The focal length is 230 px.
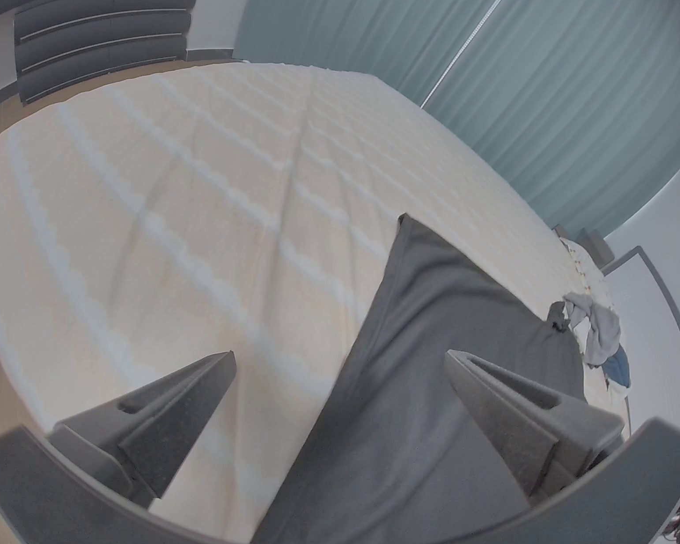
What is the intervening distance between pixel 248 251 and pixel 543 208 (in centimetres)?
187.8

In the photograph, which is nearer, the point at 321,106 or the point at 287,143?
the point at 287,143

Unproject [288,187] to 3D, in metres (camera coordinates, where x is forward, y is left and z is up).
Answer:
(0.228, 0.054, 0.089)

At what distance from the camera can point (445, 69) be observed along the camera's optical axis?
3.114 feet

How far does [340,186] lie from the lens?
0.887 ft

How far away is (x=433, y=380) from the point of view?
190 mm

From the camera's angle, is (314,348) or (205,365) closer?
(205,365)

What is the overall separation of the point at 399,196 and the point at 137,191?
1.064 feet

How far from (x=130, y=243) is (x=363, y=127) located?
0.453 m

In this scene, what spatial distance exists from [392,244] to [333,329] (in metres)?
0.130

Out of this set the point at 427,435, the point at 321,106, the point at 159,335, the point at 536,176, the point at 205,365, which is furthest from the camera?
the point at 536,176

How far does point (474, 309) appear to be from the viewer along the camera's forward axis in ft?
0.871

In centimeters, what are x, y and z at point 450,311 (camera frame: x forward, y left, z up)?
(24.2, -12.4, -4.7)

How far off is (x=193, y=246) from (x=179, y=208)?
4.1 centimetres

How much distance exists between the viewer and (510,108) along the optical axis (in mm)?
938

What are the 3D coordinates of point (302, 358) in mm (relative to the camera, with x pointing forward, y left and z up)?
(157, 26, -62)

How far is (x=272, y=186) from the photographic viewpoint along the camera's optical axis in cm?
21.9

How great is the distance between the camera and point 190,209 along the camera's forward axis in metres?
0.166

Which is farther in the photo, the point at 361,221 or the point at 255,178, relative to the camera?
the point at 361,221

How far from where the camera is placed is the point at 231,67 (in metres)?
0.324

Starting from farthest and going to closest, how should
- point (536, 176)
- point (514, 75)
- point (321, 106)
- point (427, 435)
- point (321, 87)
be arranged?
point (536, 176) → point (514, 75) → point (321, 87) → point (321, 106) → point (427, 435)

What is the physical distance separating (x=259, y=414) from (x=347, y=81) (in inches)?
35.03

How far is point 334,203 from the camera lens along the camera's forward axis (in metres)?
0.250
